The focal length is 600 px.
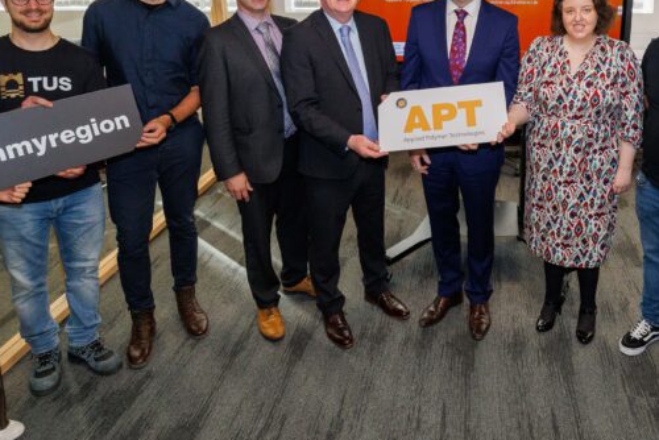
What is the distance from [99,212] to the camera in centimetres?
288

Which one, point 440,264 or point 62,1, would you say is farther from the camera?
point 62,1

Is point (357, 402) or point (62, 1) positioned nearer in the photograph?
point (357, 402)

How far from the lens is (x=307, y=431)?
266cm

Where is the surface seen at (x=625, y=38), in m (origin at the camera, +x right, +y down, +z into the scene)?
(2.09, -1.27, 3.84)

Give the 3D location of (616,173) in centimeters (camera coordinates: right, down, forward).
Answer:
(124, -20, 244)

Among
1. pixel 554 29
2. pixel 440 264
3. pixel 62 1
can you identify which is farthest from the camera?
pixel 62 1

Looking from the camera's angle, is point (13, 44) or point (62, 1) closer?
point (13, 44)

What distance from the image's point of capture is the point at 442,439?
252 cm

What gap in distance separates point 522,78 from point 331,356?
161cm

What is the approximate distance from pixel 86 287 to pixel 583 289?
7.58 feet

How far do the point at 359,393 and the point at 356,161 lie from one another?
1.02 meters

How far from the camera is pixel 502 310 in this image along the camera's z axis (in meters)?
3.27

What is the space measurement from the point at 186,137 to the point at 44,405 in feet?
4.21

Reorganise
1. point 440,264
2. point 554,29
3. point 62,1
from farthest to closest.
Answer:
1. point 62,1
2. point 440,264
3. point 554,29

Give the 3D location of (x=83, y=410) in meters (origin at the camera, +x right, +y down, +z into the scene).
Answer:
(-1.01, 0.78, 2.94)

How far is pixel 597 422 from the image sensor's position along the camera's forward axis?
8.14ft

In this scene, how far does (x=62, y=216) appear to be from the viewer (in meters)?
2.82

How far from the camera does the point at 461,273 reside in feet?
10.4

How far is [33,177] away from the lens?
2.40 metres

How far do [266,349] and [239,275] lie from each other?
80cm

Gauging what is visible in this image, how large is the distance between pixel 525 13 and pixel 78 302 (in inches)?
130

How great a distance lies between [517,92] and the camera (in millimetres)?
2557
